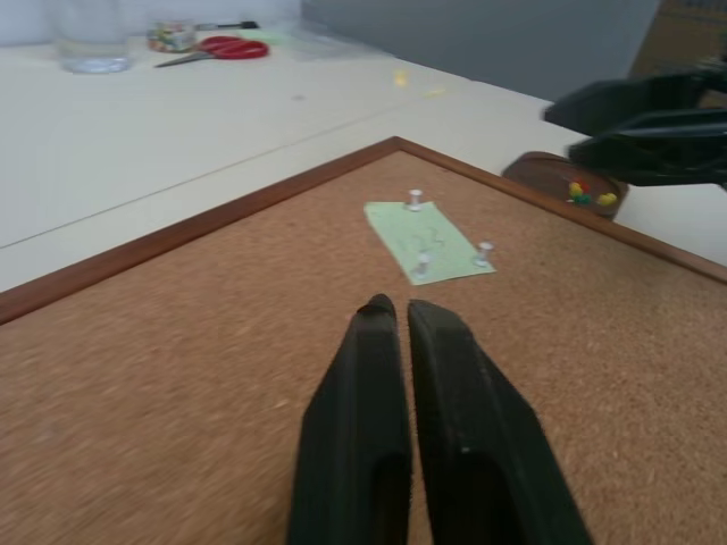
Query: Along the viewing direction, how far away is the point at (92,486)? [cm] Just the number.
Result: 13.4
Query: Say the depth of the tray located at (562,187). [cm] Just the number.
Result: 33.8
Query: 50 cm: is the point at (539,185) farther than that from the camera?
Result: No
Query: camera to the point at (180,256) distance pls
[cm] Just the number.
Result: 22.5
